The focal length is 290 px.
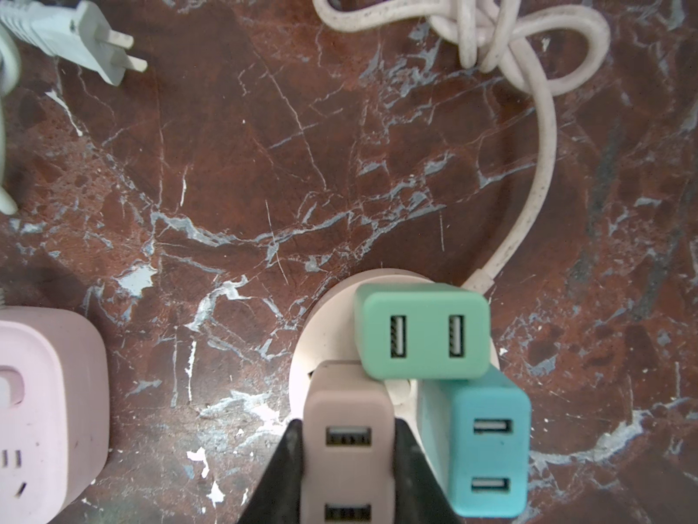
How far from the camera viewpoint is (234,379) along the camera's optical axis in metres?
0.17

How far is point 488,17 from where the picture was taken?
13.9cm

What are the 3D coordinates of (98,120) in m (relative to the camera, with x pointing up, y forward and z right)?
(0.071, 0.156, -0.135)

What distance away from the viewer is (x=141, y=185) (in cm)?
15.9

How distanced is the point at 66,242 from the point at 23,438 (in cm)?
9.1

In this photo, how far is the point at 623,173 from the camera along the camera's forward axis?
0.547 feet

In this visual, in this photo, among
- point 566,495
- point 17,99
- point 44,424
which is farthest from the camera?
point 566,495

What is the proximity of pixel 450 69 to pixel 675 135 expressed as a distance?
12.9 centimetres

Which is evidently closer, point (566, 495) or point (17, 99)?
point (17, 99)

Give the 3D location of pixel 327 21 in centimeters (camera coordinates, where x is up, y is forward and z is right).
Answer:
(11.1, 14.7, -1.1)

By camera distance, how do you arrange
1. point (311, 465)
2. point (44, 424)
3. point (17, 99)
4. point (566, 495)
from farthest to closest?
point (566, 495)
point (17, 99)
point (44, 424)
point (311, 465)

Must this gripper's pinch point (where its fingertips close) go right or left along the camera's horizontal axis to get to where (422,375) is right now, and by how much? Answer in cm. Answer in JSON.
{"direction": "right", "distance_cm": 2.6}

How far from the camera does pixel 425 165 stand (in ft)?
0.53

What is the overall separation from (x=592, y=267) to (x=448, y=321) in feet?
0.43

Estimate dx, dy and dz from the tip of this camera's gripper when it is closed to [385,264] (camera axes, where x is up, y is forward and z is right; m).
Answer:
(0.049, 0.072, 0.023)

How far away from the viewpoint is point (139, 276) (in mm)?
162

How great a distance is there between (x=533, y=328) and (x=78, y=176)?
26.4cm

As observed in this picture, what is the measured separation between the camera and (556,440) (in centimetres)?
17.4

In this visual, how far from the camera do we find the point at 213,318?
16.4cm

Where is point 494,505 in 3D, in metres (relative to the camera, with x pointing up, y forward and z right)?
(-0.074, 0.095, 0.047)

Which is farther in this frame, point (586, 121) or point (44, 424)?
point (586, 121)

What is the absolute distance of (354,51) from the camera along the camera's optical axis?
0.16 m

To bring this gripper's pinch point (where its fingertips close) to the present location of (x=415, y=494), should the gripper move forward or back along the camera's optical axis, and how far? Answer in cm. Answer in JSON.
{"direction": "back", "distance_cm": 2.9}

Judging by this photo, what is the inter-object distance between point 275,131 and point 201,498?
201 millimetres

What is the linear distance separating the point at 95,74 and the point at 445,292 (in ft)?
0.67

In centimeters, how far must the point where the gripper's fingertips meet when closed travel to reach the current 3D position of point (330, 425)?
1.8
